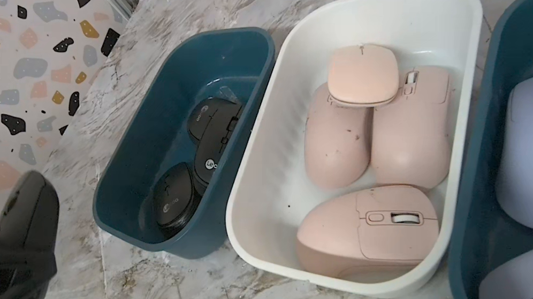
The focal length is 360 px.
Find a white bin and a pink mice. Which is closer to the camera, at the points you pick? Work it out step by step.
White bin: pixel (422, 18), depth ~ 30.9 cm
Pink mice: pixel (368, 232), depth ~ 25.7 cm
Comparison: 25.7 < 30.9
Answer: pink mice
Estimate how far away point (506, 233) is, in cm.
24.4
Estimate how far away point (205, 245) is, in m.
0.342
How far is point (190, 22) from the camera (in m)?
0.585
